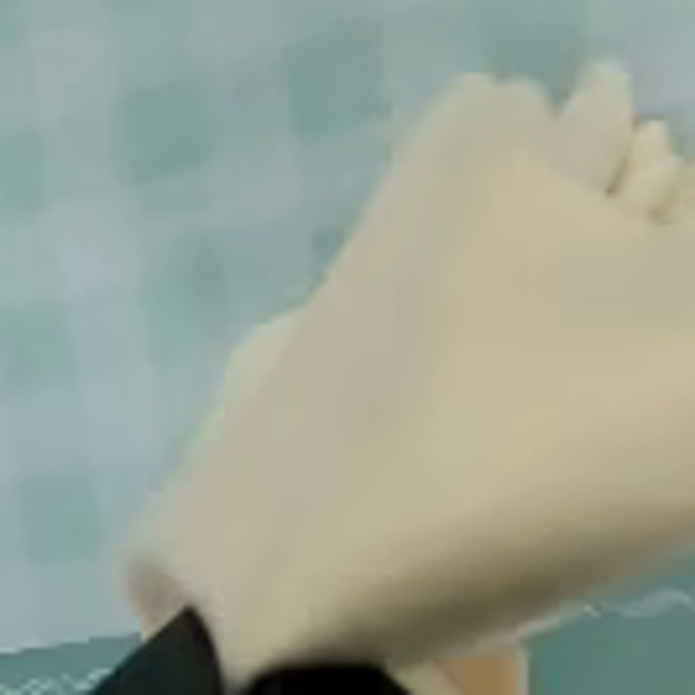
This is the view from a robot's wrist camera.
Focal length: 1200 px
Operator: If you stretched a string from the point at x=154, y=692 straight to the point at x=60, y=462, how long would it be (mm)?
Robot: 421
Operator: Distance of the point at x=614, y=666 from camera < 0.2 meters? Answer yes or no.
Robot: no
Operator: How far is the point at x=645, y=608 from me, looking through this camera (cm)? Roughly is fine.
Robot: 49
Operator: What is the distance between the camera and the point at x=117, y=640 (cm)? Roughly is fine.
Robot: 55
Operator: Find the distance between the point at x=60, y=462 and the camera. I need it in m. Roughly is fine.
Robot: 0.55
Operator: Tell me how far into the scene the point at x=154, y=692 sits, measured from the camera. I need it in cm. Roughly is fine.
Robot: 15
